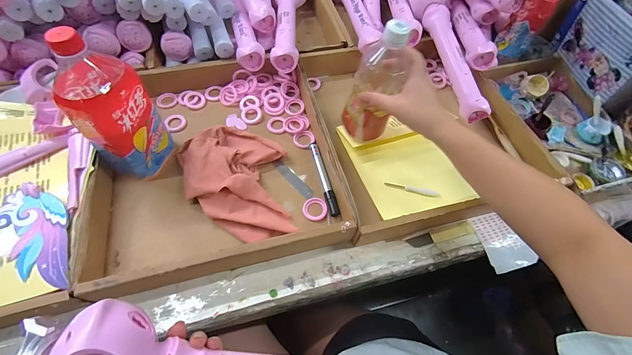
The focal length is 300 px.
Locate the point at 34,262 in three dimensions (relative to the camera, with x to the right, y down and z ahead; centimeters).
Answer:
(-34.1, 10.3, 36.4)

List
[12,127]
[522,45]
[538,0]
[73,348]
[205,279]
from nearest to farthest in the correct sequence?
[73,348], [205,279], [12,127], [538,0], [522,45]

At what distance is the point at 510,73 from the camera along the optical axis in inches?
23.83

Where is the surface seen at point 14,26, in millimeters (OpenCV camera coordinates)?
(-464, -232, 462)

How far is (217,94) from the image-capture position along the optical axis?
0.574 m

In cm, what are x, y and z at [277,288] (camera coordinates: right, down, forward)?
(-5.2, 15.0, 40.5)

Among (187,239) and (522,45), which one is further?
(522,45)

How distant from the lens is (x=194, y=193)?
43.0 centimetres

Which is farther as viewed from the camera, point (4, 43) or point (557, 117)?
point (557, 117)

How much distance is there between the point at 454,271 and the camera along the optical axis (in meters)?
1.092

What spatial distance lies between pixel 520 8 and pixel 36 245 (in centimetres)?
82.9

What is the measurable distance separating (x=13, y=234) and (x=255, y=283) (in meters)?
0.305

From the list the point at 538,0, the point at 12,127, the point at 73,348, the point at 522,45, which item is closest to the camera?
the point at 73,348

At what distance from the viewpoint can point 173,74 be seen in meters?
0.554

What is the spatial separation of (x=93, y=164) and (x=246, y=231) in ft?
0.780

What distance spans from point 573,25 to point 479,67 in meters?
0.200

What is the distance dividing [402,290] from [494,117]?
71.9 centimetres

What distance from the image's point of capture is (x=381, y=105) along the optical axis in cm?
40.4

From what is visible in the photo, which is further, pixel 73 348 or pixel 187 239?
pixel 187 239

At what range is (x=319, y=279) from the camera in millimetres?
413

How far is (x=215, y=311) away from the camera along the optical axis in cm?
38.4

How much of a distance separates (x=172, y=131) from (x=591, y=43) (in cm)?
76.5

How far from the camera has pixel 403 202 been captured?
1.557ft
